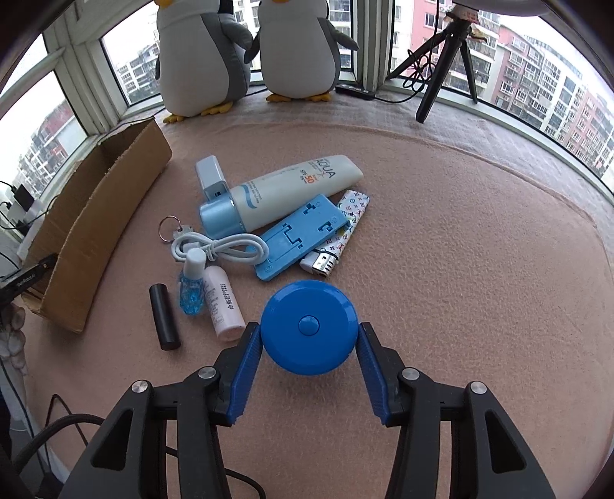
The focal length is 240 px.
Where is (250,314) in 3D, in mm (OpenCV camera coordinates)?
(-40, 33, 160)

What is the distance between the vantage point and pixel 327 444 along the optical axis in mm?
117

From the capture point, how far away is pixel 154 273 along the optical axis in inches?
7.13

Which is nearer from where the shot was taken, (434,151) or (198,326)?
(198,326)

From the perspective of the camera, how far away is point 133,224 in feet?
0.70

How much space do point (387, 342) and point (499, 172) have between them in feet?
0.90

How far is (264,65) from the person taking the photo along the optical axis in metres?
0.26

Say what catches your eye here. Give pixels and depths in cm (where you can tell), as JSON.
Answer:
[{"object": "sunscreen tube", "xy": [292, 190], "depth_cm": 17.8}, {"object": "round blue tape measure", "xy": [309, 326], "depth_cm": 10.8}, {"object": "key ring", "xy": [171, 230]}, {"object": "white cable", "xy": [219, 250]}, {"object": "black cylinder", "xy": [164, 317], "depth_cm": 14.8}, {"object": "small blue bottle", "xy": [191, 286], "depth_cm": 14.1}]

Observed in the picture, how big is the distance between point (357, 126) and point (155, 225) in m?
0.26

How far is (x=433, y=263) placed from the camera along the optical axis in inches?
6.61

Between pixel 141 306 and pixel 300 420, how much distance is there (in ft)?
0.52

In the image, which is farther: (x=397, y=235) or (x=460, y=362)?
(x=397, y=235)

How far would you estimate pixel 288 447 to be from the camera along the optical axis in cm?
11.8

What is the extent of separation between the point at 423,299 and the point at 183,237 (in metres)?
0.18

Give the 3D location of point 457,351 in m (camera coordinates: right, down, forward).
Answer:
(0.105, 0.059, 0.136)

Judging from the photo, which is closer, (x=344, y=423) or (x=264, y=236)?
(x=344, y=423)

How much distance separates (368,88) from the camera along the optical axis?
1.040ft

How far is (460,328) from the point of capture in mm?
143
